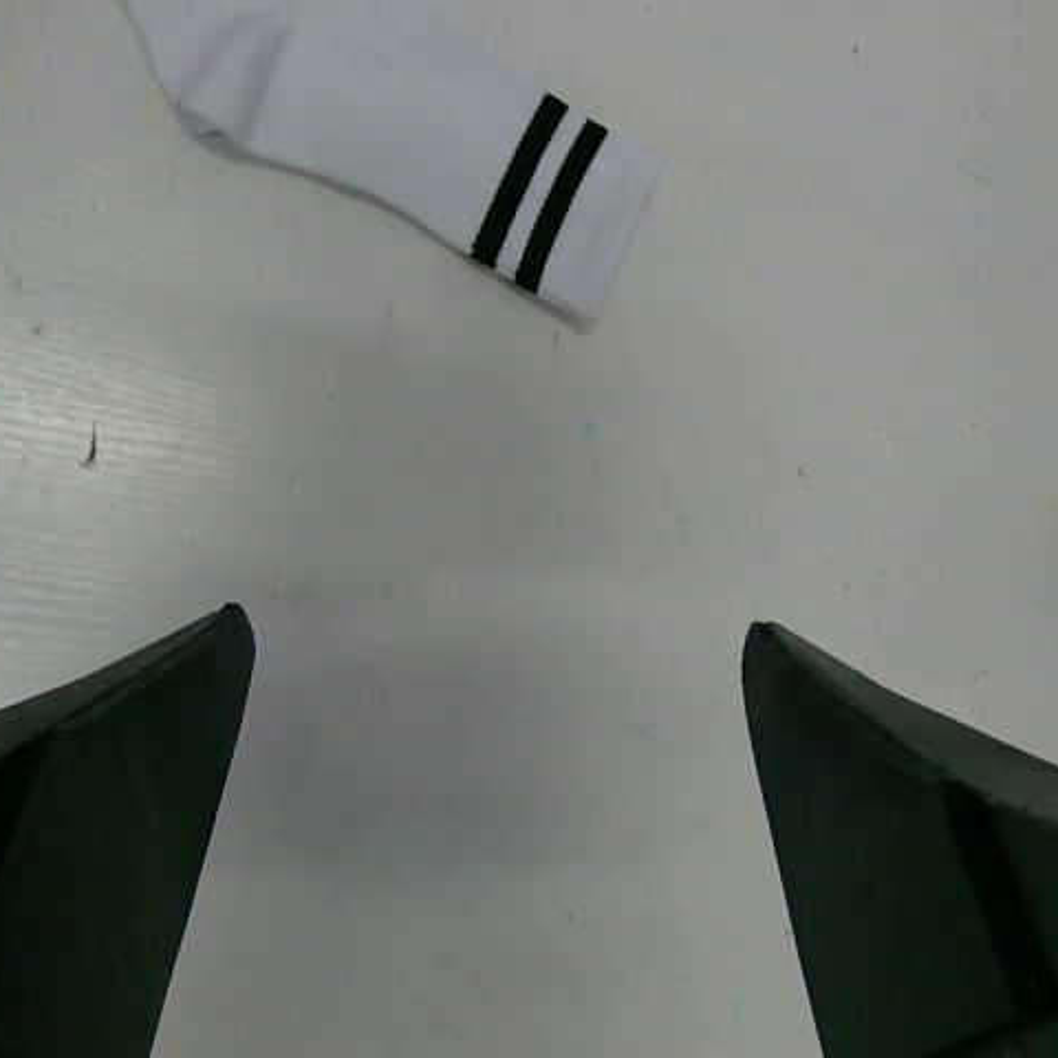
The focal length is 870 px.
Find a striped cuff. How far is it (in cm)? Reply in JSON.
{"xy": [574, 188], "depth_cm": 32.0}
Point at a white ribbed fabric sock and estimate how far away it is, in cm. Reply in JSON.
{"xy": [364, 93], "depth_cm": 29.3}
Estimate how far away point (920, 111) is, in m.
0.40
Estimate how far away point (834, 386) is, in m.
0.38
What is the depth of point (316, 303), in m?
0.30
